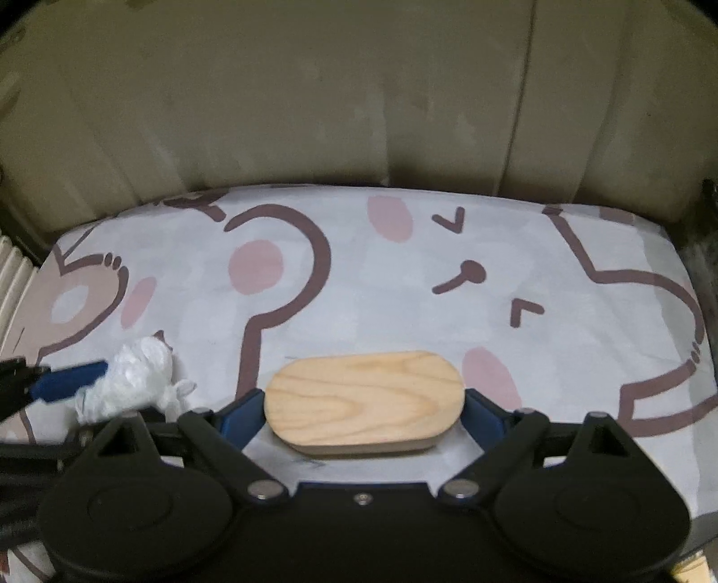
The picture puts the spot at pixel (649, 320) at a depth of 6.8 in.
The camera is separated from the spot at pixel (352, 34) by 5.8 in.
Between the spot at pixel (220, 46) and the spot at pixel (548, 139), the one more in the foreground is the spot at pixel (220, 46).
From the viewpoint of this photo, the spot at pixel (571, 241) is 8.3 in away.
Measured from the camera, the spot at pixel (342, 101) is 7.6 in away.
